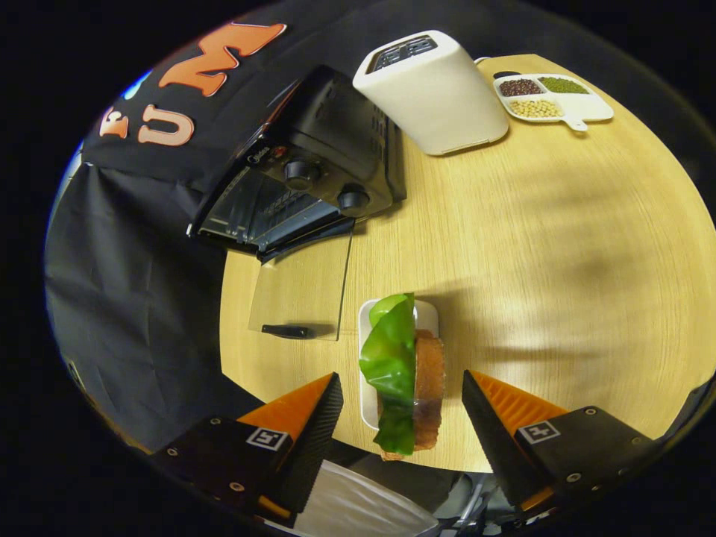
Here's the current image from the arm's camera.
1. From the camera, how far is the wooden table at pixel 546,245 in inches?
7.1
2. Please identify which of the spot at pixel 479,139 and the spot at pixel 291,321 is nearest the camera.
spot at pixel 479,139
3. Check whether the distance from the camera to the black toaster oven at pixel 315,171 is below 20 inches. Reply YES or NO.
YES
4. What's the camera's distance to the small white plate at pixel 425,317 in inches?
8.3
